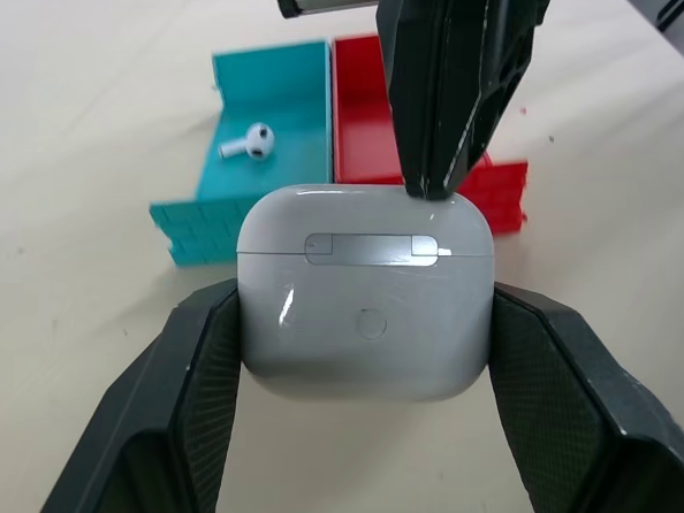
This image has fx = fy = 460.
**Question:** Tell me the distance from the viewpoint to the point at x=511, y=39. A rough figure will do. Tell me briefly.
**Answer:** The point at x=511, y=39 lies at roughly 10 centimetres from the camera.

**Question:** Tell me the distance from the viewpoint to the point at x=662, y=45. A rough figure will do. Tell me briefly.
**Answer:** The point at x=662, y=45 lies at roughly 36 centimetres from the camera.

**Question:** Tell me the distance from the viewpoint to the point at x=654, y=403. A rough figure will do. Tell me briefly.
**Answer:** The point at x=654, y=403 lies at roughly 6 centimetres from the camera.

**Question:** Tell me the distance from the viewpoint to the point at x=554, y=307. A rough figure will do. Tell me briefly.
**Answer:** The point at x=554, y=307 lies at roughly 8 centimetres from the camera.

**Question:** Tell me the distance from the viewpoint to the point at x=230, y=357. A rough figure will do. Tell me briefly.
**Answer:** The point at x=230, y=357 lies at roughly 9 centimetres from the camera.

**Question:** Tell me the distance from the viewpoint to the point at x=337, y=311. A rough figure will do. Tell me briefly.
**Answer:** The point at x=337, y=311 lies at roughly 9 centimetres from the camera.

